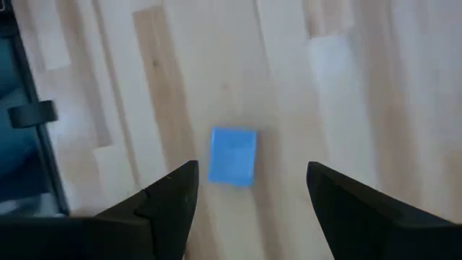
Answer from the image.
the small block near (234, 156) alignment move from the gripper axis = 0.8 centimetres to the left, then 4.8 centimetres down
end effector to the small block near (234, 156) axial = 10.9 centimetres
